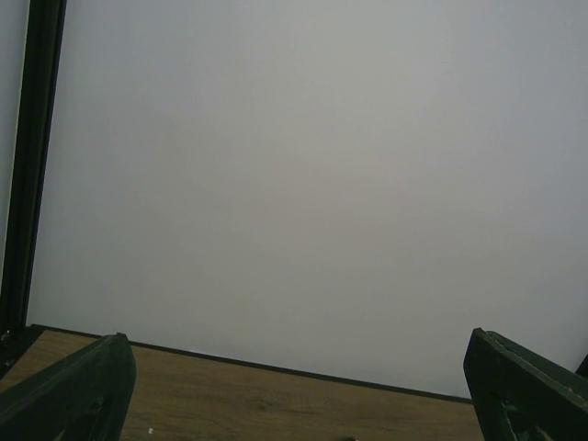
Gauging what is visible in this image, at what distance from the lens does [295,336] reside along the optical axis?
2.314 feet

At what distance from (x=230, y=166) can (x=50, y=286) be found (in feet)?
1.21

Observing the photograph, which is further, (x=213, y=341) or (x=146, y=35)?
(x=213, y=341)

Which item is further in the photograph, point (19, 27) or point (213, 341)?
point (213, 341)

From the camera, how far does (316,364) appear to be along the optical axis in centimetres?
73.3

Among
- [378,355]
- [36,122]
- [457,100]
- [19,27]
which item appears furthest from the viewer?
[378,355]

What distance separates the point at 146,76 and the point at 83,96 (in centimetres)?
9.8

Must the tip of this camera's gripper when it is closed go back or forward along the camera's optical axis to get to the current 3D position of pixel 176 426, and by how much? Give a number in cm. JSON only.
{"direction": "forward", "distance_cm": 41.5}

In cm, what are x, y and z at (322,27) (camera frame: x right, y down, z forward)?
(3.7, -29.9, 54.3)

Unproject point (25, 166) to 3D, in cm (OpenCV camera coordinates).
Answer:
(-40.3, -8.4, 52.7)

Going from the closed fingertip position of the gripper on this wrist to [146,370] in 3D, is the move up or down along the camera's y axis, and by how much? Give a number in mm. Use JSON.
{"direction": "down", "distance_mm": 207}

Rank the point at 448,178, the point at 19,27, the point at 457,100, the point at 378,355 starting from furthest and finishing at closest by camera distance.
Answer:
the point at 378,355
the point at 448,178
the point at 457,100
the point at 19,27

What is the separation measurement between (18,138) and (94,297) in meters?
0.28

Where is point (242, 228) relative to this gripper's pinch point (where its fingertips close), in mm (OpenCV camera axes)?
(-96, -27, 527)

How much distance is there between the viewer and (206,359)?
65.5 cm

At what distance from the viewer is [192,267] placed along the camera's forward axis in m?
0.63

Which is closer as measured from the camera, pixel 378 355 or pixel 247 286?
pixel 247 286

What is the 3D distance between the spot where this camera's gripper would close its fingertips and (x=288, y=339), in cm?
63.9

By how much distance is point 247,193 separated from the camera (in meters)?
0.60

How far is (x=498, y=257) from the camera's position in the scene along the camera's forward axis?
71.9 centimetres

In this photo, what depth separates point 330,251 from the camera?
66.0cm

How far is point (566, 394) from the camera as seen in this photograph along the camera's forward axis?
61 millimetres

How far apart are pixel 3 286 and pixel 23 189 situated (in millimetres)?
168

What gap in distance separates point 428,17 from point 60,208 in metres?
0.66

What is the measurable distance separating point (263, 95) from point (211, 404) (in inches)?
19.44

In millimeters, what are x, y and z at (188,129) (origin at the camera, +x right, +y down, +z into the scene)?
(-170, -147, 559)

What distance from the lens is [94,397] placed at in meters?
0.08
